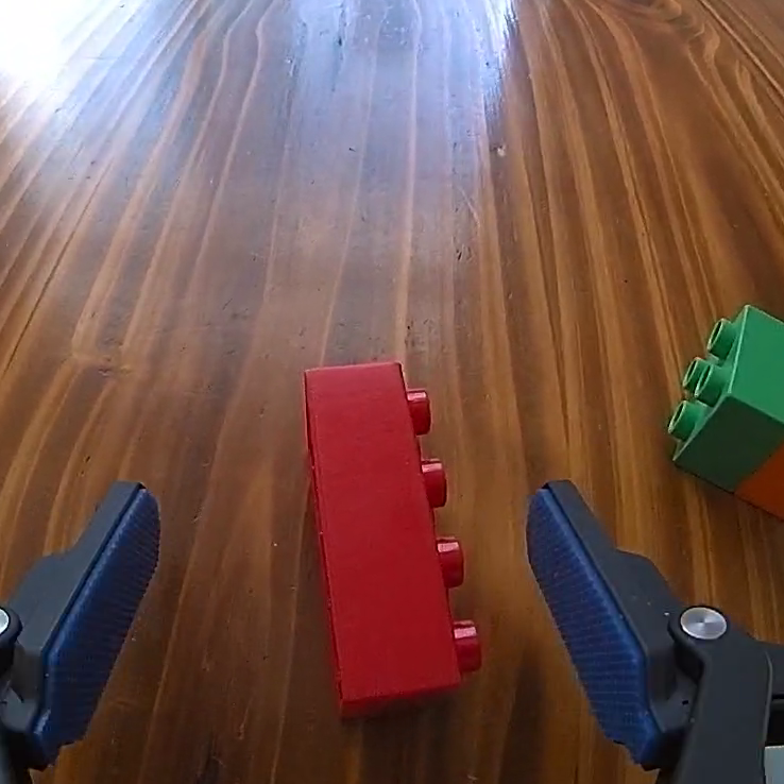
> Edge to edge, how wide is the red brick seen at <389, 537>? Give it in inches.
I'd estimate 0.8 inches.
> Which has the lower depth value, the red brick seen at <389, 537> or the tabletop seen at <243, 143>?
It's the red brick.
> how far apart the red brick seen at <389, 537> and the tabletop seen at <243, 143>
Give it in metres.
The distance is about 0.157 metres.
